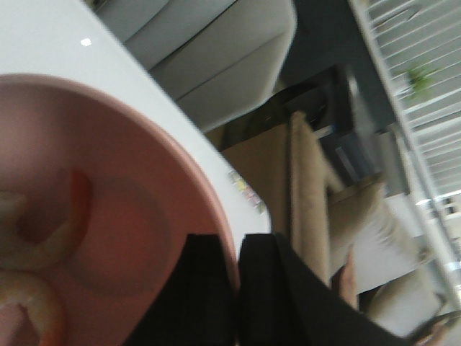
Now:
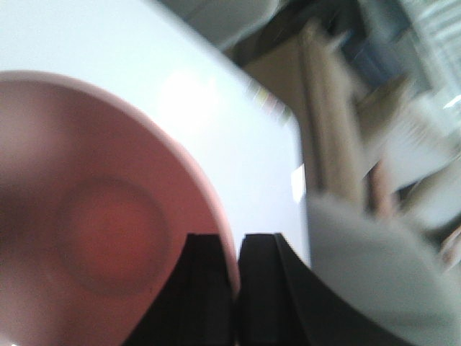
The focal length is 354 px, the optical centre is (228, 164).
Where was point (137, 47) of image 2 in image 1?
hidden
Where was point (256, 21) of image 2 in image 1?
[248, 111]
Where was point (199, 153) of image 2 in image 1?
hidden
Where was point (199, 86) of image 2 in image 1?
hidden
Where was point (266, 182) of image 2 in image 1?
hidden
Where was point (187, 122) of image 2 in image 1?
hidden
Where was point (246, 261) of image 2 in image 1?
on the gripper
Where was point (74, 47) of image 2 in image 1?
hidden
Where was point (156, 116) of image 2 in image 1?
hidden
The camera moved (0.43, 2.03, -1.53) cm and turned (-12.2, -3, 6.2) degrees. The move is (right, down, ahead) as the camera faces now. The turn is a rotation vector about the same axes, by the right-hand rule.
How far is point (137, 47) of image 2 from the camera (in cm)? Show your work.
Match in image 1: hidden, so can't triangulate
Depth by eye ≈ 53.4 cm
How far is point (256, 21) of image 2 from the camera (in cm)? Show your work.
Match in image 1: (248, 111)
Lens distortion: small
Corrected for the turn = (248, 111) rotated by (12.2, 3, -6.2) degrees = (258, 27)
Shift in y = 27 - 21 = 6 px, too small to triangulate
Depth by eye ≈ 100.0 cm
